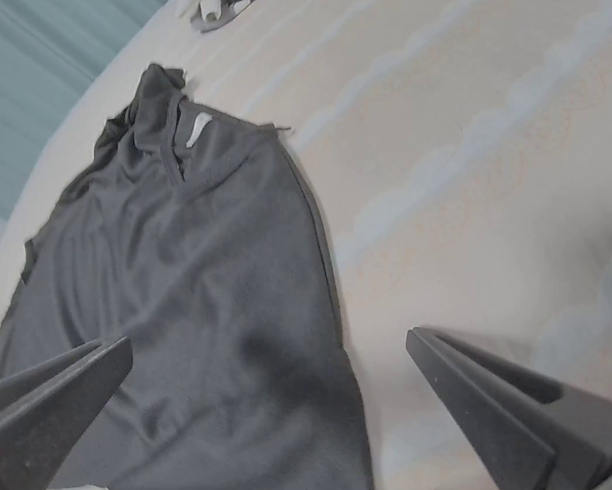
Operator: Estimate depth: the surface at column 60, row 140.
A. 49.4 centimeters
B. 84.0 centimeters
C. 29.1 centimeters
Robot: B.
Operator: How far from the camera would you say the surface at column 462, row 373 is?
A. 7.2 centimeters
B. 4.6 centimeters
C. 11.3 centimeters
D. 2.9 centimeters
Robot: A.
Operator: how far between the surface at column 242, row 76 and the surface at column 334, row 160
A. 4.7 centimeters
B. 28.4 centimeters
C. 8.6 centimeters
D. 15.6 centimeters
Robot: D.
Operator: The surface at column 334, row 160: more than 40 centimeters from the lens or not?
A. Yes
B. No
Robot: B.
